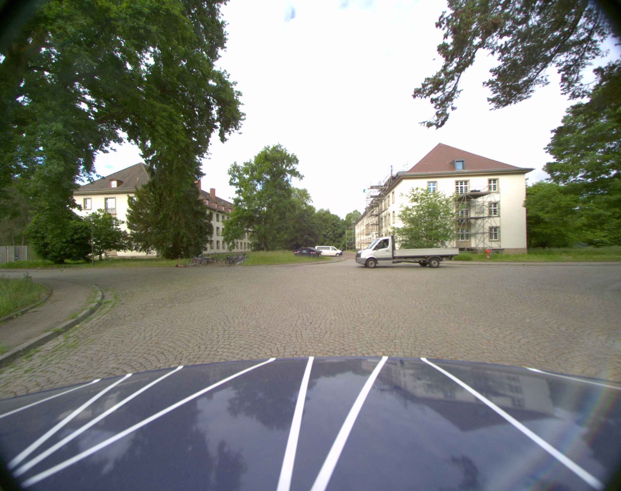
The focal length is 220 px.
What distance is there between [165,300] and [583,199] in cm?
3376

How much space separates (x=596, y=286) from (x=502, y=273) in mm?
3934

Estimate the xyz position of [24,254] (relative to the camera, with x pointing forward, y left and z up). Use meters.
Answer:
(27.96, 36.89, -0.87)

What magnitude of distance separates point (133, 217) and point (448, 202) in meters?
37.7

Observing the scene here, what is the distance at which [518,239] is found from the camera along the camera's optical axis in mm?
31052

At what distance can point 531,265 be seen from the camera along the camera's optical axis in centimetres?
1774

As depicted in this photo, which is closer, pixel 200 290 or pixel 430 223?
pixel 200 290

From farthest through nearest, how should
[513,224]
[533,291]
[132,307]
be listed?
[513,224], [533,291], [132,307]

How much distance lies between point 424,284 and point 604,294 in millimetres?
5778

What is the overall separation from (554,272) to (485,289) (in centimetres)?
907

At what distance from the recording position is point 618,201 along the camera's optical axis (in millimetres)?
20634

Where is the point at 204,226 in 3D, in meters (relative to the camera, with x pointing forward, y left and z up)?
(28.38, 13.94, 2.79)

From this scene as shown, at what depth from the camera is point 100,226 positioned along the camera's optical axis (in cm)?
2530

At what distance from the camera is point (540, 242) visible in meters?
44.8

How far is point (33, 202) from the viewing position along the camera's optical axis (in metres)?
7.17

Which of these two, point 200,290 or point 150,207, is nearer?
point 200,290

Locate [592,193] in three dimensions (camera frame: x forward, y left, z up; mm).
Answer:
(21822, -28114, 5469)

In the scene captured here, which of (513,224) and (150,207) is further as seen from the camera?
(513,224)

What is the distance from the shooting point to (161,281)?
41.6ft

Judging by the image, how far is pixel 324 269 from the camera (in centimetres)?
1625

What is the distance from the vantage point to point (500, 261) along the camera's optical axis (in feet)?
65.4

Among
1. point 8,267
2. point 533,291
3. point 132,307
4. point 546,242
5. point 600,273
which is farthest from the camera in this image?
point 546,242

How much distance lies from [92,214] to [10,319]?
29.8 m
